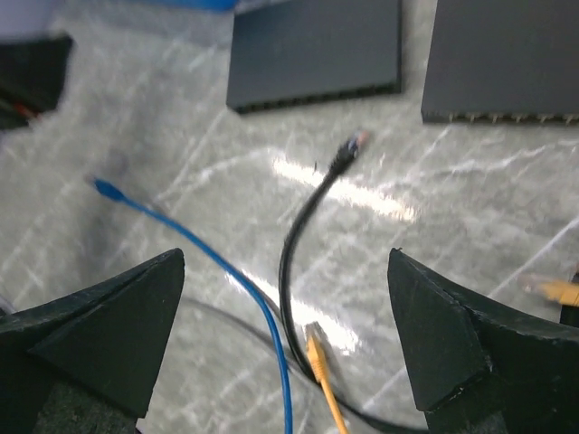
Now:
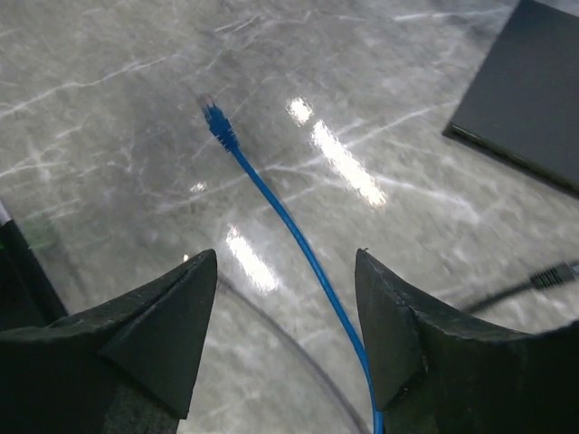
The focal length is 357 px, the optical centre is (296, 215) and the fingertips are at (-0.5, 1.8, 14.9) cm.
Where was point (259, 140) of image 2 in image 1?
[145, 187]
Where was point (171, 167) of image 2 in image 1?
[104, 235]
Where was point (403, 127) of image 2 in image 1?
[218, 126]
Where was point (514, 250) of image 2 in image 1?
[315, 159]
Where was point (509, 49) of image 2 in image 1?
[245, 45]
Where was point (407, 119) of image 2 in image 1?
[218, 120]
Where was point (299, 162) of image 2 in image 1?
[169, 185]
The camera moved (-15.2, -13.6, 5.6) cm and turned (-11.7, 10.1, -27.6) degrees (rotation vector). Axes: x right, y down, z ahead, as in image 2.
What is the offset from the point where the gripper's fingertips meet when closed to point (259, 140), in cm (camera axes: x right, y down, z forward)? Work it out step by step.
In image 1: (145, 187)
Lens distortion: small
Corrected for the turn = (145, 187) rotated by (11.7, -10.1, 27.6) degrees = (109, 12)
Disparity in x = 109 - 259 = -150 px
Pixels from centre = 109 - 296 = -187 px
Depth = (focal length · move right - pixels from centre · move ahead) / disparity = (357 · (-15.2) - (-187) · 5.6) / (-150) = (-5426.4 - (-1047.2)) / (-150) = -4379.2 / (-150) = 29.2 cm
Right of the camera = (x - centre x) · depth / focal length = (259 - 296) · 29.2 / 357 = -3.0 cm
Down from the camera = (y - centre y) · depth / focal length = (140 - 215) · 29.2 / 357 = -6.1 cm
From the fingertips = (right, down, depth) - fingertips = (-3.0, -6.1, 29.2) - (-0.5, 1.8, 14.9) = (-2.5, -7.9, 14.3) cm
Would closing now pinch that exact spot? no
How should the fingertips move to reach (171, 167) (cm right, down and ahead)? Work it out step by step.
In image 1: (104, 235)
Lens distortion: small
Corrected for the turn = (104, 235) rotated by (11.7, -10.1, 27.6) degrees = (40, 39)
Disparity in x = 40 - 171 = -131 px
Pixels from centre = 40 - 296 = -256 px
Depth = (focal length · move right - pixels from centre · move ahead) / disparity = (357 · (-15.2) - (-256) · 5.6) / (-131) = (-5426.4 - (-1433.6)) / (-131) = -3992.8 / (-131) = 30.5 cm
Right of the camera = (x - centre x) · depth / focal length = (171 - 296) · 30.5 / 357 = -10.7 cm
Down from the camera = (y - centre y) · depth / focal length = (167 - 215) · 30.5 / 357 = -4.1 cm
From the fingertips = (right, down, depth) - fingertips = (-10.7, -4.1, 30.5) - (-0.5, 1.8, 14.9) = (-10.2, -5.9, 15.6) cm
Would closing now pinch that exact spot? no
